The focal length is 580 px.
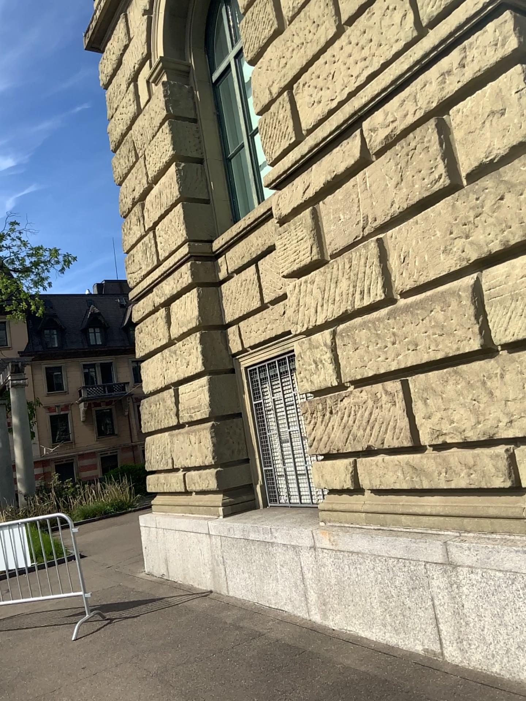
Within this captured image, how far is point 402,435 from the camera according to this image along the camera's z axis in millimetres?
3889

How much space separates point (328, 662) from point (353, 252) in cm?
279

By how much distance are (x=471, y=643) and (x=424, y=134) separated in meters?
3.04

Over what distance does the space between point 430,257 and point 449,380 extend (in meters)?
0.78

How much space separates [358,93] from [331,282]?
1355 millimetres

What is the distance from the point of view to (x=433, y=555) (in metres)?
3.54

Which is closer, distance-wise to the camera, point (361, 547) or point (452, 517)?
point (452, 517)

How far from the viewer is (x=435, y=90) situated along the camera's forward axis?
357cm

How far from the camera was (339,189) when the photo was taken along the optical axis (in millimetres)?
4371

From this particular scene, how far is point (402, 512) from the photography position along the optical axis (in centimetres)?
393

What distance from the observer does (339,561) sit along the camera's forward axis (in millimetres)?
4219

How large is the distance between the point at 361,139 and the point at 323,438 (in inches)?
87.9

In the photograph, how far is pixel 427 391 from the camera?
3699 millimetres

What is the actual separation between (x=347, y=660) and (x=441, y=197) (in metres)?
3.02

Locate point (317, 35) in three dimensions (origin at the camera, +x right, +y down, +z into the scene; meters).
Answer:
(0.43, -2.36, 4.48)

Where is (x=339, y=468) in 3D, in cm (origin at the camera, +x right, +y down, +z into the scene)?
(59, 95, 444)

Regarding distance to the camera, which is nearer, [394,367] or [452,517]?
[452,517]

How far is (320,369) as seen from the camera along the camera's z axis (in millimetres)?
4586

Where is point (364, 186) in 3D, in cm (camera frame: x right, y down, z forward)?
(73, -111, 413)

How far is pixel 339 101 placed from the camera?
430 cm
